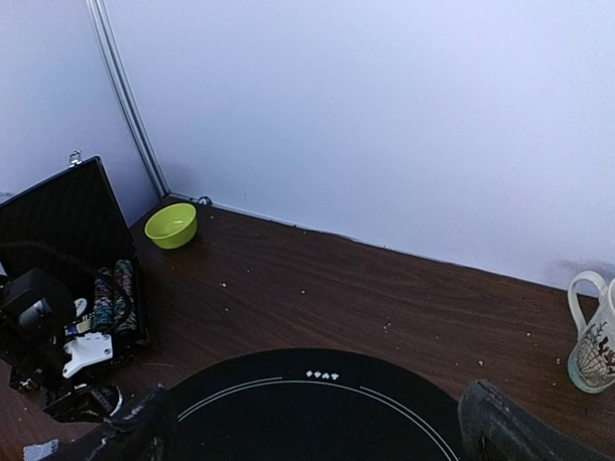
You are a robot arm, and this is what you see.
Tell me the distance from the camera to pixel (512, 398). Give it in mm. A rough figure will do. Just the number.

327

the depth at pixel (158, 215)? Give it in mm. A rough figure will do. Just the number.

682

How far away does pixel (559, 160) sit from the point where this was shot? Give it in mm. A rough figure will do. Just the number.

339

Out of pixel (229, 87) and pixel (498, 305), which one is the farther away?

pixel (229, 87)

depth from camera for pixel (520, 309)
Give it in mm. A rough figure will do. Just the number.

420

